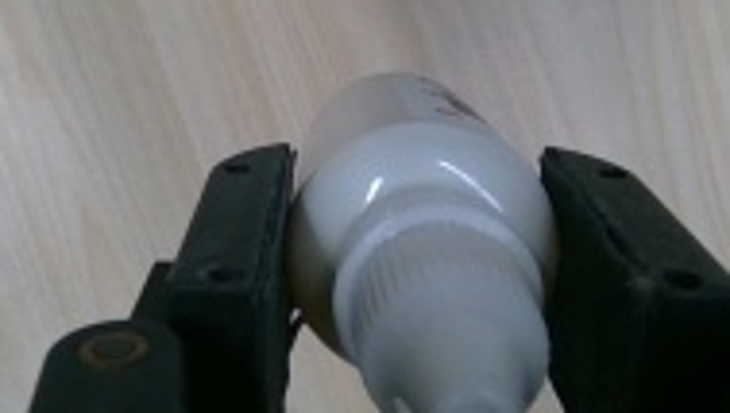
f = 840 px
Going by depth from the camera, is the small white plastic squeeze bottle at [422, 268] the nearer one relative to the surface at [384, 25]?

Yes

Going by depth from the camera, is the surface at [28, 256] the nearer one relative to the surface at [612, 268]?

No

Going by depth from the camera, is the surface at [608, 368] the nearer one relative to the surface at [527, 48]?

Yes

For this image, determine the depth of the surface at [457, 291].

About 7.7 centimeters from the camera.

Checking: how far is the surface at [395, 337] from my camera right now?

Its depth is about 7.7 centimeters.

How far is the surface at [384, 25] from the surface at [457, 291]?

They're about 20.2 centimeters apart.

